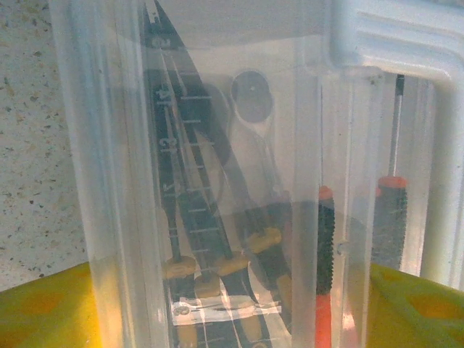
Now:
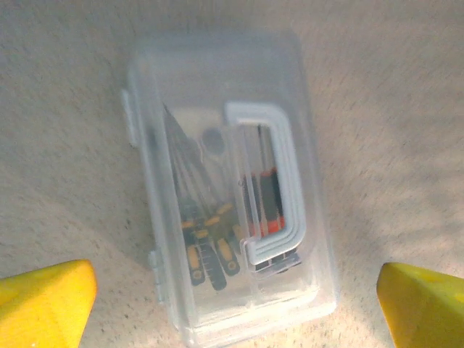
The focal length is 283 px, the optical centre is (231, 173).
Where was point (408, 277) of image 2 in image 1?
on the gripper
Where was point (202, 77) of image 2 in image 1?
out of view
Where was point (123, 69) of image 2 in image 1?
out of view
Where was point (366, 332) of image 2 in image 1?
hidden
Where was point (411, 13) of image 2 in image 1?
out of view
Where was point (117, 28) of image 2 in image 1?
out of view
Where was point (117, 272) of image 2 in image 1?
hidden
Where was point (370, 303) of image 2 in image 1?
hidden
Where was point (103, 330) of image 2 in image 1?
out of view
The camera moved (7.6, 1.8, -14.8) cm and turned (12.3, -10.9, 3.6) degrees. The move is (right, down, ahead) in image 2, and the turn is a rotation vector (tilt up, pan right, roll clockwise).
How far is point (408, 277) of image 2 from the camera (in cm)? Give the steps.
Match in image 1: it moves with the camera, so can't triangulate
Estimated depth ≈ 7.8 cm
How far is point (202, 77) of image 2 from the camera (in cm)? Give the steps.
Match in image 1: out of view, so can't triangulate
Estimated depth ≈ 29.6 cm
